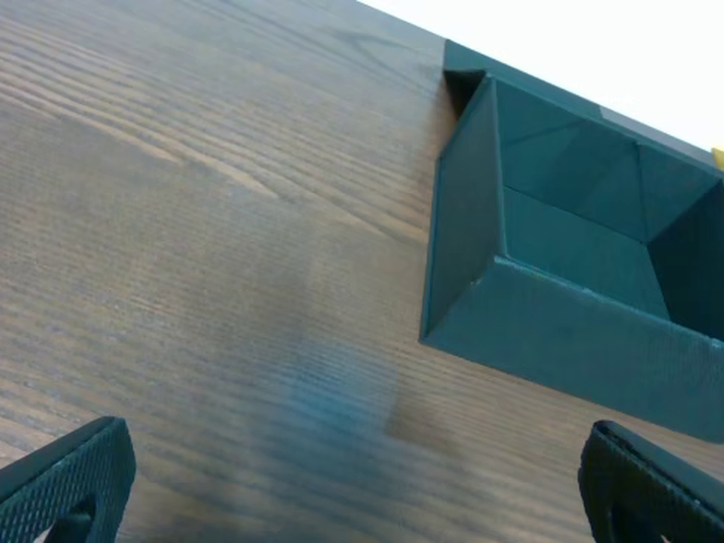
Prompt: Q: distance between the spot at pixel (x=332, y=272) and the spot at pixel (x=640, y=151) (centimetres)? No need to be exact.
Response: 25 centimetres

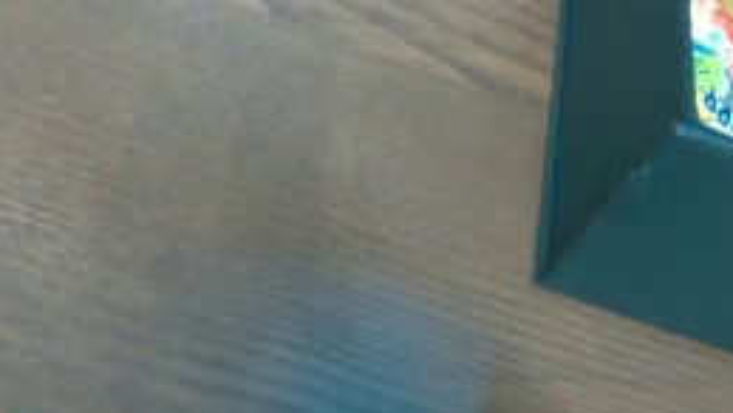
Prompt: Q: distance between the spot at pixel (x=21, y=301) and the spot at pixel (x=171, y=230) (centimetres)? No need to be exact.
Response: 4 centimetres

